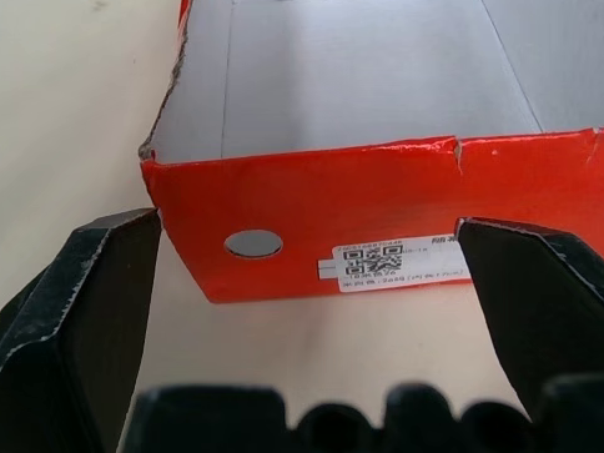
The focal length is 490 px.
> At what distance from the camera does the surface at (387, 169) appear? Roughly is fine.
approx. 12cm
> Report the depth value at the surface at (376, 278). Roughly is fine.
approx. 17cm
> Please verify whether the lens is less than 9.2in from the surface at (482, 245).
yes
